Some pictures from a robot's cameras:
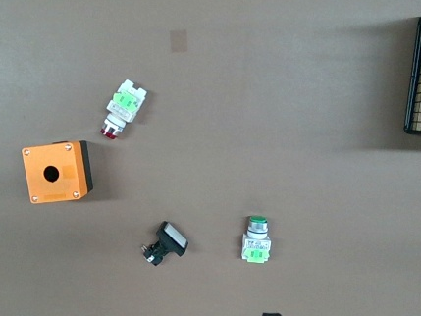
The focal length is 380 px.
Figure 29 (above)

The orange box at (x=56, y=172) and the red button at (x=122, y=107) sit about 12.6 cm from each other.
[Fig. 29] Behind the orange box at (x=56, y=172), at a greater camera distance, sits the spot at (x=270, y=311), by 9.7 cm.
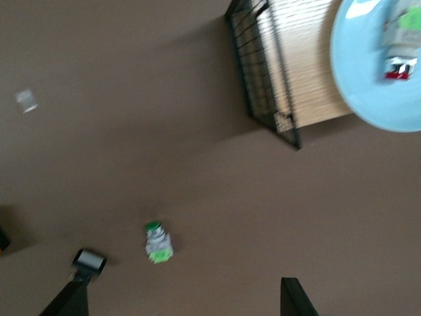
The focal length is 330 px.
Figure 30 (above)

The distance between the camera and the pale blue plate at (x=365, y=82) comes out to 36.8 cm.
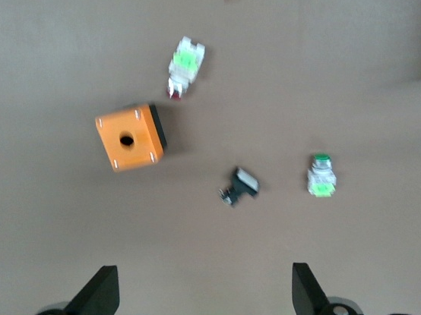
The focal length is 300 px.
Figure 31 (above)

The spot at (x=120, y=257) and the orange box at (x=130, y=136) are 27.7 cm apart.
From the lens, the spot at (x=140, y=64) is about 44.8 cm away.
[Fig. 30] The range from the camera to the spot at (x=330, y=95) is 37.3 cm.
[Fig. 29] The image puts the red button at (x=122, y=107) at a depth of 52.2 cm.
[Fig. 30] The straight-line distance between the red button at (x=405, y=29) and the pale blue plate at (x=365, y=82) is 6.5 cm.
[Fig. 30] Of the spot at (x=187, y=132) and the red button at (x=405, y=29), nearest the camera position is the red button at (x=405, y=29).
